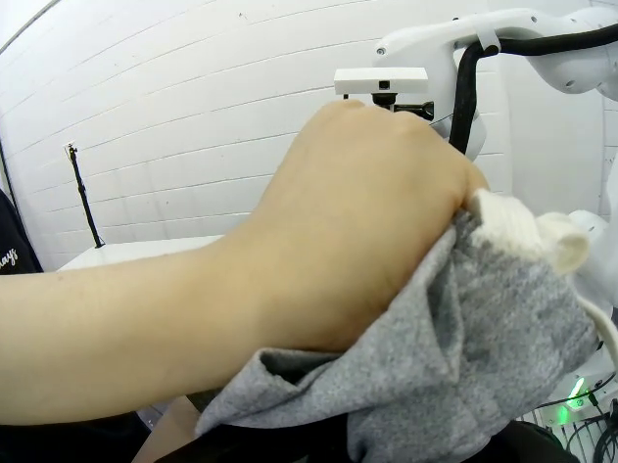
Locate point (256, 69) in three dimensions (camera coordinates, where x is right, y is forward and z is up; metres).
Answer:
(-0.265, 1.637, 0.810)

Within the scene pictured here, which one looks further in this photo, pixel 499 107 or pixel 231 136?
pixel 231 136

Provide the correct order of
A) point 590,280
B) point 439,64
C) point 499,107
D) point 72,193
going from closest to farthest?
point 439,64 < point 590,280 < point 499,107 < point 72,193

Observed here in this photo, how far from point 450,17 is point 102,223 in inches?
97.19

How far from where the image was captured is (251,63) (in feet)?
5.346

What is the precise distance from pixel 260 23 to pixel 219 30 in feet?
0.731

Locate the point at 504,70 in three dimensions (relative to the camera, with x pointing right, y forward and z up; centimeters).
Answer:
(91.1, 135.4, 75.1)

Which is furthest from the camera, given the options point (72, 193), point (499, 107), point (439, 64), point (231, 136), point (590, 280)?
point (72, 193)

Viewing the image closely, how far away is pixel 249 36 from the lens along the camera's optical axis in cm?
158.2

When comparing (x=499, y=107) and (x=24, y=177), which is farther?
(x=24, y=177)

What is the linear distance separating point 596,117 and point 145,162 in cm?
252.9

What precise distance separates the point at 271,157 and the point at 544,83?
4.671 feet

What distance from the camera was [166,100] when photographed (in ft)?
5.849

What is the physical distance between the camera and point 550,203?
1518mm

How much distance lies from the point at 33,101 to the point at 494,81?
3000 millimetres

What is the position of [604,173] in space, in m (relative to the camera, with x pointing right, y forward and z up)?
(1.565, 1.383, 0.311)

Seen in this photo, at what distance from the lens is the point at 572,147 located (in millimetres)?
1389

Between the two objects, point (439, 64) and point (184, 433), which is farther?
point (184, 433)

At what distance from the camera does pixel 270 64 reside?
1.612 m

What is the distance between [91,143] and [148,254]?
3.805 feet

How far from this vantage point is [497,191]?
1.583m

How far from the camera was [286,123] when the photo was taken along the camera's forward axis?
1700mm

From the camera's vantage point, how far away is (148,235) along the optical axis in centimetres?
213.2
